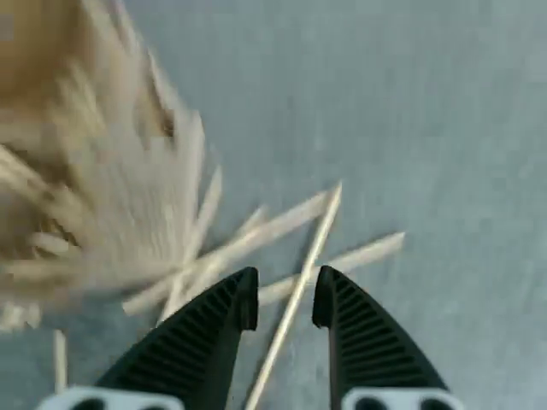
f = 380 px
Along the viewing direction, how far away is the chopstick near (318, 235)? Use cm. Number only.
30.5
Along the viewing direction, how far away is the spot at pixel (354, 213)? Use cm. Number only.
30.7
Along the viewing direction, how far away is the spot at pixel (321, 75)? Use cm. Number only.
33.1
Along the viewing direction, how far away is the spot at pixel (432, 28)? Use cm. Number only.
33.7
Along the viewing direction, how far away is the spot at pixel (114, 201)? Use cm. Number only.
31.4
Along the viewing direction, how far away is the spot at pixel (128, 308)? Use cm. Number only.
30.1
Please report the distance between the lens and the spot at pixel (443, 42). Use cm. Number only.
33.5
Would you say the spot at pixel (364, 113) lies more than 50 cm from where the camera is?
no
